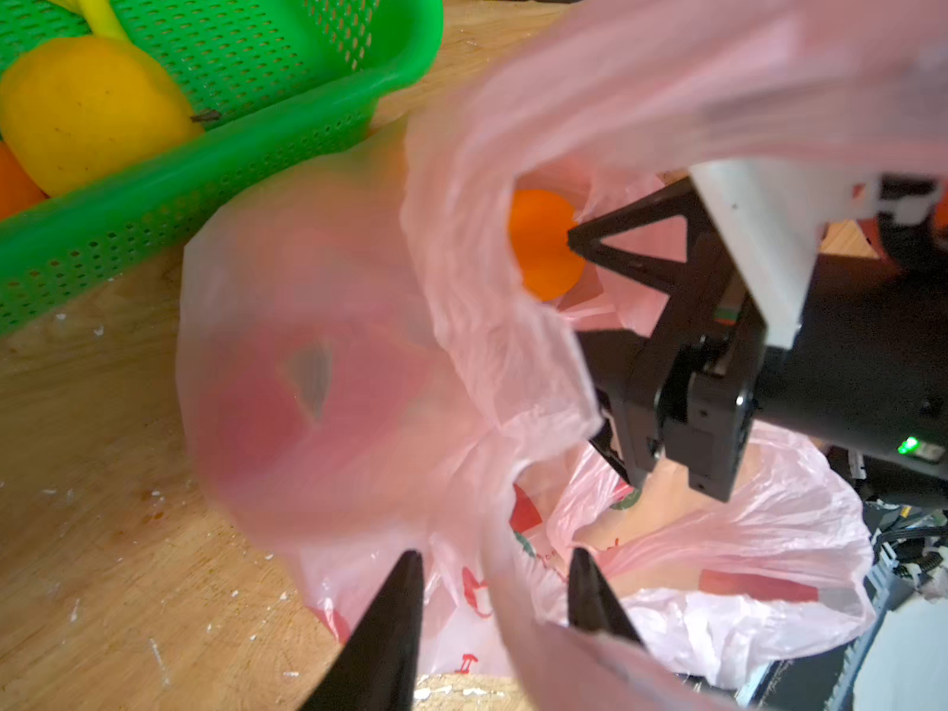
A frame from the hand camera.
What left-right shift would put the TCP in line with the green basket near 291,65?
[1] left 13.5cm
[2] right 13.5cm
1
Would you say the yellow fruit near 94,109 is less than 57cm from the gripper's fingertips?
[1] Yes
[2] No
1
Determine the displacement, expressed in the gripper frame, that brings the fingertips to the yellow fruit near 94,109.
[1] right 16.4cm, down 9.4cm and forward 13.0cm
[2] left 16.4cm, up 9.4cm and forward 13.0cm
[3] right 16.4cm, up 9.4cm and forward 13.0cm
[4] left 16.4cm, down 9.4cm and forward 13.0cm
2
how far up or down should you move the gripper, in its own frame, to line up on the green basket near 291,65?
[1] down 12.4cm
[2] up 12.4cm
2
